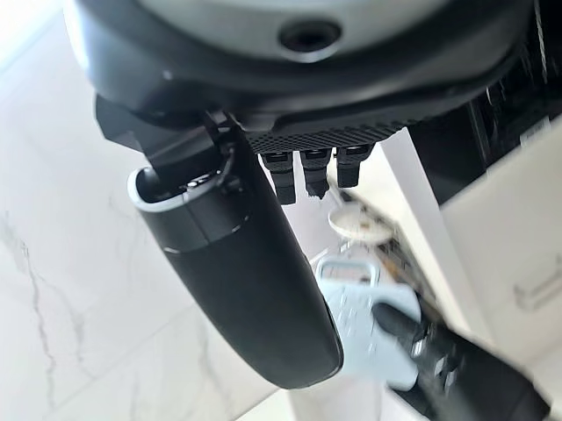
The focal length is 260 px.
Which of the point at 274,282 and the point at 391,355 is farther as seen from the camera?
the point at 391,355

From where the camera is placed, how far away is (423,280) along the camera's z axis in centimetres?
57.1

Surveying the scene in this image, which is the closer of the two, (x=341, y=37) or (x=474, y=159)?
(x=341, y=37)

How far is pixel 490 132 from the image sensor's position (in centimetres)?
38.2

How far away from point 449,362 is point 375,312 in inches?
2.35

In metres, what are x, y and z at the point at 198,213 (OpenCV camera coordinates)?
(-0.020, -0.001, 0.065)

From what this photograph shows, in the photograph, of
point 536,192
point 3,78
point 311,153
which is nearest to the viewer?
point 311,153

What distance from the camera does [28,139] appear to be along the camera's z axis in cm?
64.2

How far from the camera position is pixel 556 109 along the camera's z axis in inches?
15.02

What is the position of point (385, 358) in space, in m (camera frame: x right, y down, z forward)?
(0.088, 0.117, 0.220)

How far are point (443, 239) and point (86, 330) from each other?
1025mm

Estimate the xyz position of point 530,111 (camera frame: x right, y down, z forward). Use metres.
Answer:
(0.367, -0.155, 0.382)

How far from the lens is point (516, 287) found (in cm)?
58.1

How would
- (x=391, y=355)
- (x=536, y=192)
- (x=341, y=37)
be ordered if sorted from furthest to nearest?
(x=536, y=192) > (x=391, y=355) > (x=341, y=37)

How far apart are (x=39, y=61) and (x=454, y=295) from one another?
40.09 inches

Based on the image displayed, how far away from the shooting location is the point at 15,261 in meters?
0.714

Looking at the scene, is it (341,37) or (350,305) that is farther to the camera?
(350,305)

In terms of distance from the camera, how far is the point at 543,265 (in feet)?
1.870

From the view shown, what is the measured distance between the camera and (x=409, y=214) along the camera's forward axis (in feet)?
1.275

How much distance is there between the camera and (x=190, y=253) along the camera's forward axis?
0.231ft

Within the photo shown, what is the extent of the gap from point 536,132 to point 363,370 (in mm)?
454

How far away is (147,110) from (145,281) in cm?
89.6
